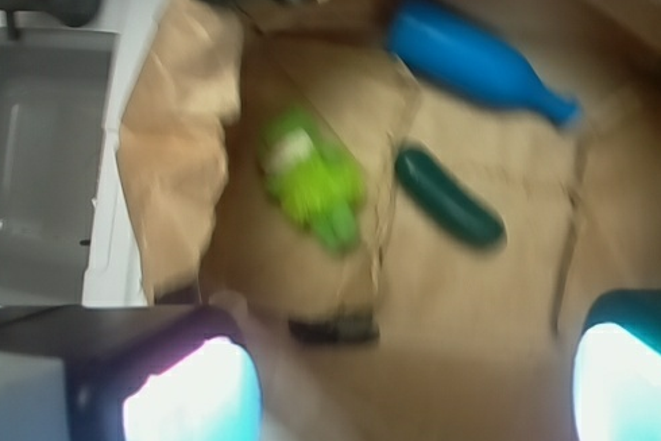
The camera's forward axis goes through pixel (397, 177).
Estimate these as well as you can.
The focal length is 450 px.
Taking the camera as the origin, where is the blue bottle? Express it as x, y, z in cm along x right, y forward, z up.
(4.2, 23.5, 6.1)
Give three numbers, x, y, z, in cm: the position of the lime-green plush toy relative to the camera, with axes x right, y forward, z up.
(-4.3, 22.2, 0.0)
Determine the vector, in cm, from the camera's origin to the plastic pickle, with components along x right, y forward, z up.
(2.8, 23.8, -1.1)
